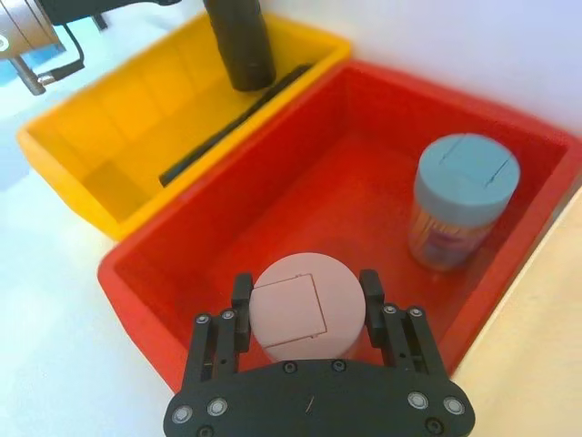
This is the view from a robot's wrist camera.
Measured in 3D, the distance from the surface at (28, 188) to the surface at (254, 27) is 277 mm.
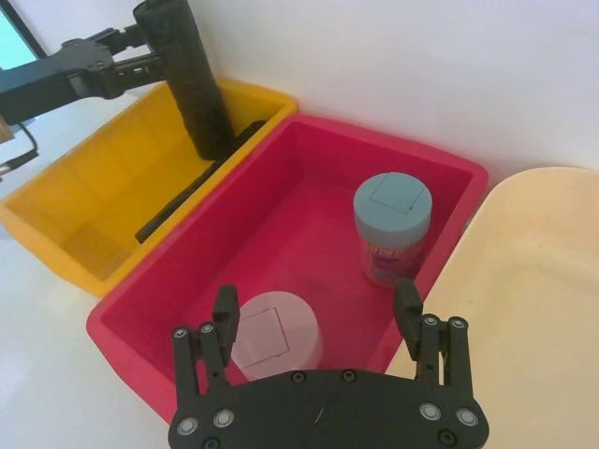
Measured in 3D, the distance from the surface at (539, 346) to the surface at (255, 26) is 340 mm.
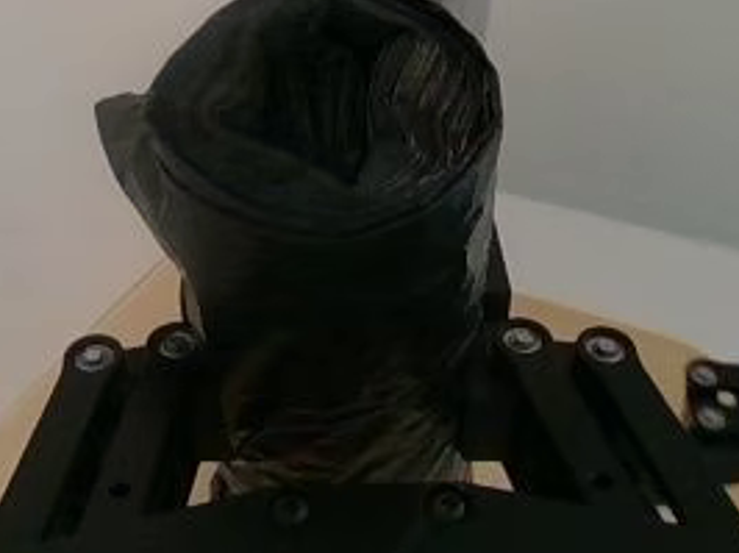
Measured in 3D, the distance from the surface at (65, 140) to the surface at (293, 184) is 265 mm.
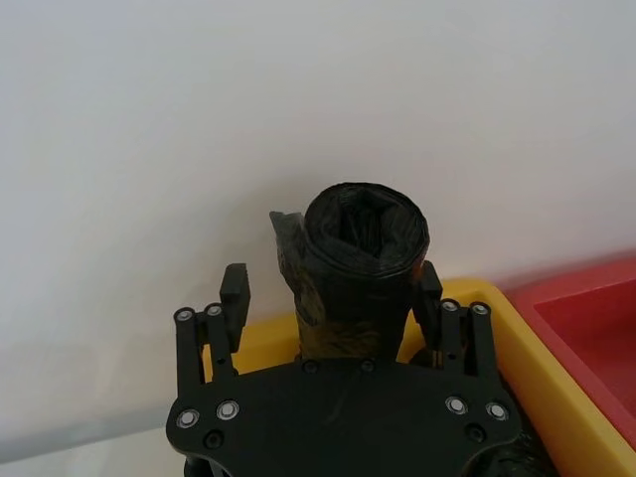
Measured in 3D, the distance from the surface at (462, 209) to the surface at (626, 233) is 152 mm.
